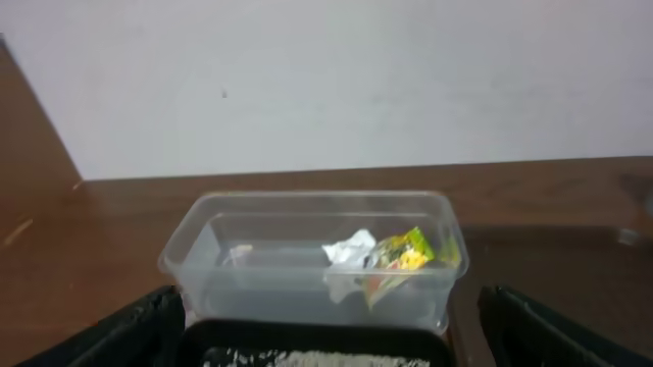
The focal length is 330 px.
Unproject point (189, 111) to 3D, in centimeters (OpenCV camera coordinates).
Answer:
(-25.8, -13.4, 60.9)

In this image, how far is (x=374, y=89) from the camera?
0.579 meters

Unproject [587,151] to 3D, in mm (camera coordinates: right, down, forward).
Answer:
(504, -64, 641)

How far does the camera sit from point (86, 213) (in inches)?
23.52

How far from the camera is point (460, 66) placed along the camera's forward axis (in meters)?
0.557

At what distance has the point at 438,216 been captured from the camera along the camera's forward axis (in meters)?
0.401

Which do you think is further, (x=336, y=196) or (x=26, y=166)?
(x=26, y=166)

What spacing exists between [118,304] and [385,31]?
0.550 metres

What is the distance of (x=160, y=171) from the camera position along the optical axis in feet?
2.230

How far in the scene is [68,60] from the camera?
0.565m

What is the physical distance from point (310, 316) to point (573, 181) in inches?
20.87

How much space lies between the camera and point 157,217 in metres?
0.575

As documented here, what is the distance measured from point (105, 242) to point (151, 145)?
207 mm

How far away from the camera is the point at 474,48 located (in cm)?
54.1

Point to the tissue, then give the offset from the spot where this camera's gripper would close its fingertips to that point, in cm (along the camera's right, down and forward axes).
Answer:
(350,248), offset (2.9, 5.1, 34.3)

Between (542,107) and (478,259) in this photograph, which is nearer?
(478,259)

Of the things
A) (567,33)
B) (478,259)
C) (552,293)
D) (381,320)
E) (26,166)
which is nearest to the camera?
(381,320)

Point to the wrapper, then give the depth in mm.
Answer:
[404, 252], 415 mm

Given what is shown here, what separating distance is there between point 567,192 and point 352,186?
372 millimetres
